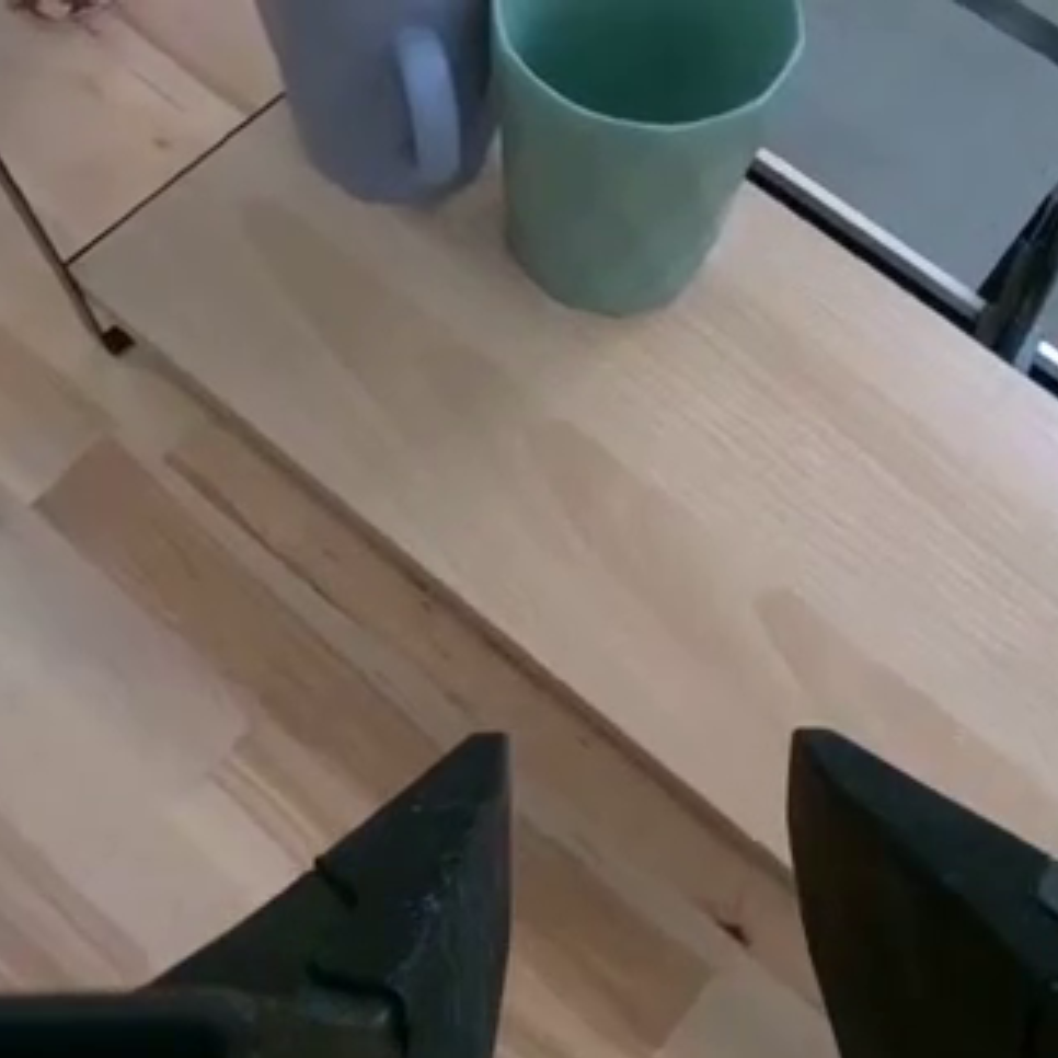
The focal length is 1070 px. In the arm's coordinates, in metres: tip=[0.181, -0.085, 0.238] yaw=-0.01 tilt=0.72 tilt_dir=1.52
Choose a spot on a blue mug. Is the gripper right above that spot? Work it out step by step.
Blue mug: pixel (386, 60)
Going straight down, the gripper lands at: (562, 931)
Offset right in the image ~ -0.058 m
Offset up in the image ~ 0.235 m
Image right, in the arm's axes = (cos(yaw), sin(yaw)) = (cos(-0.01), sin(-0.01)) = (1.000, -0.010)
Image up, in the arm's axes = (-sin(yaw), cos(yaw)) = (0.010, 1.000)
Move = offset right * image right + offset up * image up = -0.058 * (1.000, -0.010) + 0.235 * (0.010, 1.000) = (-0.056, 0.236) m
Goal = tip + move = (0.181, -0.085) + (-0.056, 0.236) = (0.125, 0.151) m
Distance to move = sqrt((-0.056)**2 + 0.236**2) = 0.243 m
Lined up (within 0.02 m)? 0.243 >= 0.02, so no
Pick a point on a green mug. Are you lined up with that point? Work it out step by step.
Green mug: pixel (642, 80)
Going straight down, the gripper lands at: (562, 931)
Offset right in the image ~ 0.019 m
Offset up in the image ~ 0.248 m
Image right, in the arm's axes = (cos(yaw), sin(yaw)) = (cos(-0.01), sin(-0.01)) = (1.000, -0.010)
Image up, in the arm's axes = (-sin(yaw), cos(yaw)) = (0.010, 1.000)
Move = offset right * image right + offset up * image up = 0.019 * (1.000, -0.010) + 0.248 * (0.010, 1.000) = (0.021, 0.248) m
Goal = tip + move = (0.181, -0.085) + (0.021, 0.248) = (0.202, 0.163) m
Distance to move = sqrt(0.021**2 + 0.248**2) = 0.249 m
Lined up (within 0.02 m)? 0.249 >= 0.02, so no
